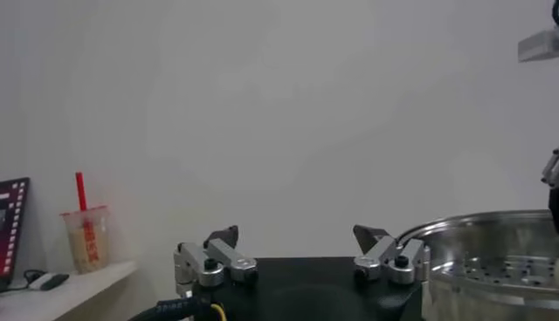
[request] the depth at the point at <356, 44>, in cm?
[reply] Roughly 64.7 cm
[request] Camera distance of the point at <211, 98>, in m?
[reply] Roughly 0.679 m
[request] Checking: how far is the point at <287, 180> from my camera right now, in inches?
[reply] Roughly 26.1 in
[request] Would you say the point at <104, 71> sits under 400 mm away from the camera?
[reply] No
